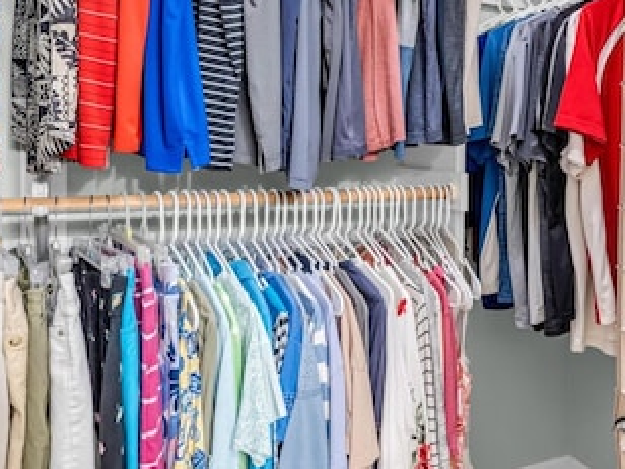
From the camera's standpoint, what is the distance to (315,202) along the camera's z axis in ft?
5.26

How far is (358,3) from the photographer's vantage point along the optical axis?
4.63 ft

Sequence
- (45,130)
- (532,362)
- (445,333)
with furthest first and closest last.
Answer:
(532,362)
(445,333)
(45,130)

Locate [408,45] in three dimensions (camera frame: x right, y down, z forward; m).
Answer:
(0.22, -0.43, 1.46)

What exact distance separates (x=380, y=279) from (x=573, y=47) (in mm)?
733

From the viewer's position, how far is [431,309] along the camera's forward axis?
1509 millimetres

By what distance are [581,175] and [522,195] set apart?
0.83ft

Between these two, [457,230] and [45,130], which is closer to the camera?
[45,130]

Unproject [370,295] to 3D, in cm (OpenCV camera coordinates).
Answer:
(13, 13, 148)

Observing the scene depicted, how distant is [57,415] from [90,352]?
0.38ft

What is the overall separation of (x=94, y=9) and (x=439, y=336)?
987mm

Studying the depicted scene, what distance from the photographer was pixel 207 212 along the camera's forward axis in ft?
5.13

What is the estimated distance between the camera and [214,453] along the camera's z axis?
1388 millimetres

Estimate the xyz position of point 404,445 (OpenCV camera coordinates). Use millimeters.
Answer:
(208, 448, 1482)

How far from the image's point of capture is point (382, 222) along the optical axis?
1.71 metres

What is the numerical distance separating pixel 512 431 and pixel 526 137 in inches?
46.5

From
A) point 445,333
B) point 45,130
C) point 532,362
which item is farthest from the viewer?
point 532,362

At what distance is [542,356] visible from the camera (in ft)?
7.77

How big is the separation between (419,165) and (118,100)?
98 centimetres

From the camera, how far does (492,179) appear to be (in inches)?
75.1

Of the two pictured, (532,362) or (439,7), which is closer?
(439,7)

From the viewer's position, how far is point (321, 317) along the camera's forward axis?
4.60 ft

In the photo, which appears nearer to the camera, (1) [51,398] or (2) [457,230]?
(1) [51,398]
